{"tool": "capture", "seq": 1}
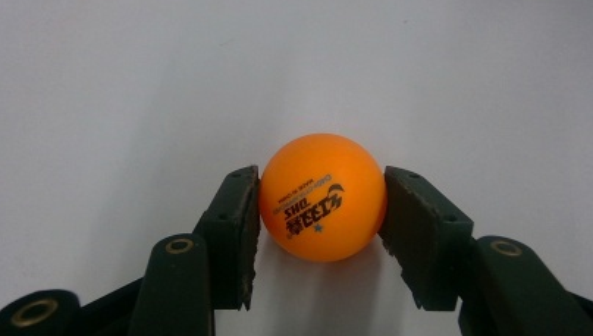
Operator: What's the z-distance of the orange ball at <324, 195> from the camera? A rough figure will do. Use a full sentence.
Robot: The camera is separated from the orange ball at <324, 195> by 76 millimeters.
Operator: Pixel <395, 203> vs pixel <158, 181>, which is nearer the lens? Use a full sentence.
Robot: Depth-wise, of pixel <395, 203> and pixel <158, 181>, the nearer is pixel <395, 203>.
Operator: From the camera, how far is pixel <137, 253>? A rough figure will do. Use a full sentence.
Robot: The scene depth at pixel <137, 253> is 125 millimeters.
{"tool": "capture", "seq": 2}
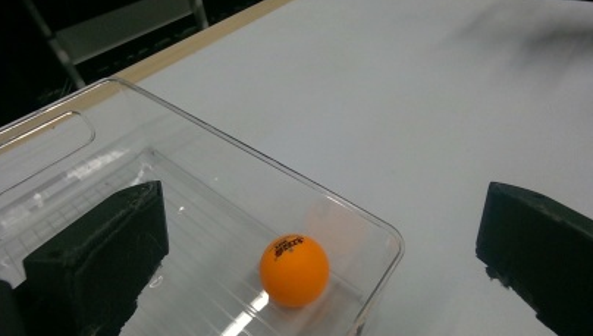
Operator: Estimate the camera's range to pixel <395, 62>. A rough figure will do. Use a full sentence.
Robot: The scene depth at pixel <395, 62> is 398 millimeters.
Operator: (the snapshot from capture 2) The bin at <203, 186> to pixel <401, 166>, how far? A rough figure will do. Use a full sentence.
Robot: From the bin at <203, 186> to pixel <401, 166> it is 171 millimeters.
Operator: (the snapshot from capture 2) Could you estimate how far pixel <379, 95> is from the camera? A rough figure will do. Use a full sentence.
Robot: The camera is separated from pixel <379, 95> by 353 millimeters.
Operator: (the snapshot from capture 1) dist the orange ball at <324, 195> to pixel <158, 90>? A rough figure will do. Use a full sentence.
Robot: The distance separating the orange ball at <324, 195> and pixel <158, 90> is roughly 115 millimeters.
